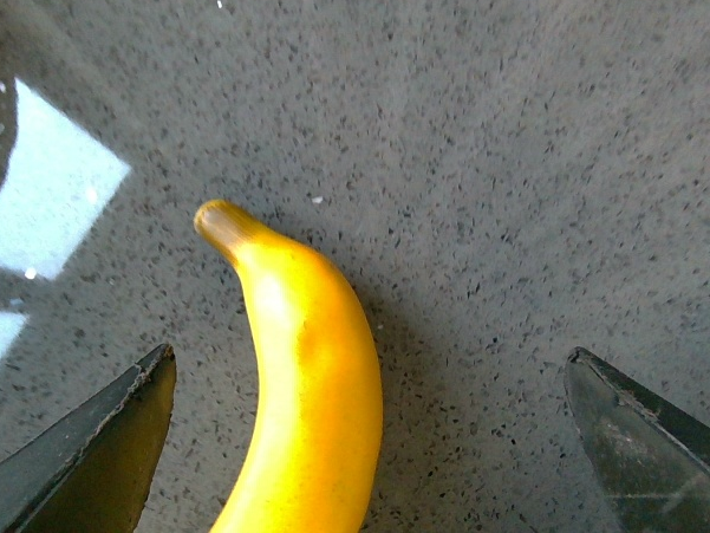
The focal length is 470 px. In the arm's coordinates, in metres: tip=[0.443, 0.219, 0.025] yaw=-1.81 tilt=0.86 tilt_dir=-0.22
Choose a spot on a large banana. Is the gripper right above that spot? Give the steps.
Large banana: at (306, 474)
Spot straight below the gripper: (360, 375)
Error right in the image ≈ -0.015 m
Error up in the image ≈ -0.026 m
Image right, in the arm's axes = (cos(yaw), sin(yaw)) = (cos(-1.81), sin(-1.81)) = (-0.237, -0.972)
Image up, in the arm's axes = (-sin(yaw), cos(yaw)) = (0.972, -0.237)
Move = error right × image right + error up × image up = -0.015 × (-0.237, -0.972) + (-0.026) × (0.972, -0.237) = (-0.022, 0.021) m
Target = tip + move = (0.443, 0.219) + (-0.022, 0.021) = (0.421, 0.240) m
Distance to move = √((-0.022)² + 0.021²) = 0.030 m
Lined up (within 0.02 m)? 0.030 ≥ 0.02, so no
